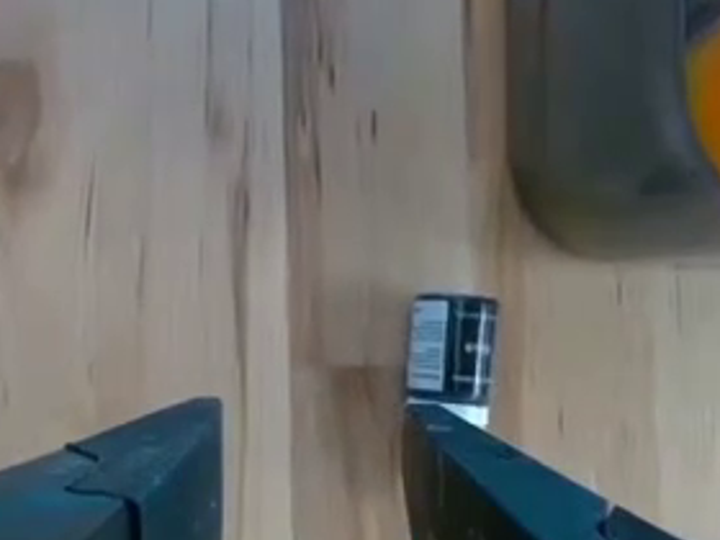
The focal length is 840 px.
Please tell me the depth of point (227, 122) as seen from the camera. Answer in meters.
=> ~0.196 metres
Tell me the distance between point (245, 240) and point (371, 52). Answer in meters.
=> ~0.055 metres
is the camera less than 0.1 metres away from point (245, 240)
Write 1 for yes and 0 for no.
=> 0
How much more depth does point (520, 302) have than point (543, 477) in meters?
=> ~0.122 metres
